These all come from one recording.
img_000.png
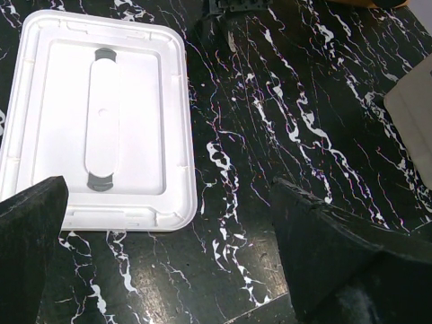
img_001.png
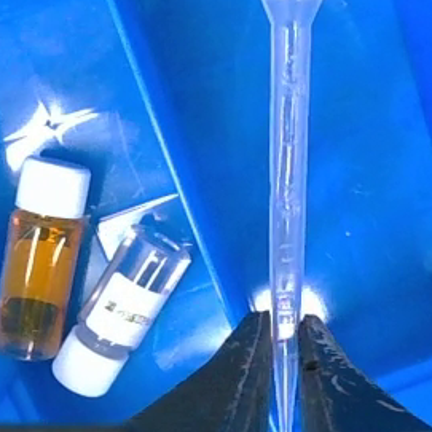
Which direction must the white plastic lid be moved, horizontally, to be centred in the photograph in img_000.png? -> right
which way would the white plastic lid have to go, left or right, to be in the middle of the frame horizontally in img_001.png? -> right
